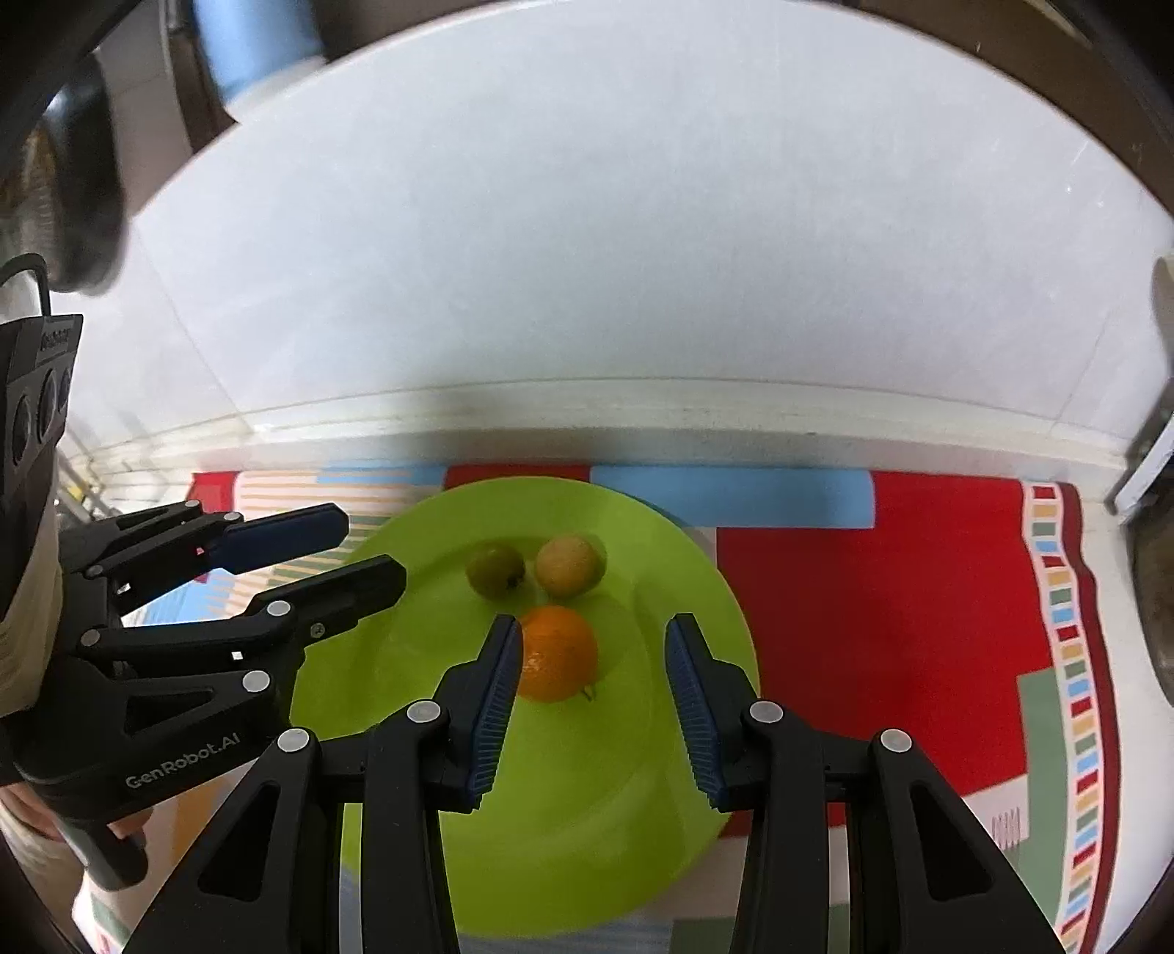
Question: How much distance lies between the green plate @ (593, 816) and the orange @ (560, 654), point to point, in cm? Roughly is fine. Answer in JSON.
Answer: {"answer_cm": 7}

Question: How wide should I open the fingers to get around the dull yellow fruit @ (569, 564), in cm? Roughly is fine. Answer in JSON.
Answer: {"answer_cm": 3}

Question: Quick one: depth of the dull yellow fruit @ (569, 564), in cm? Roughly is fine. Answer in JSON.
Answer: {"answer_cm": 20}

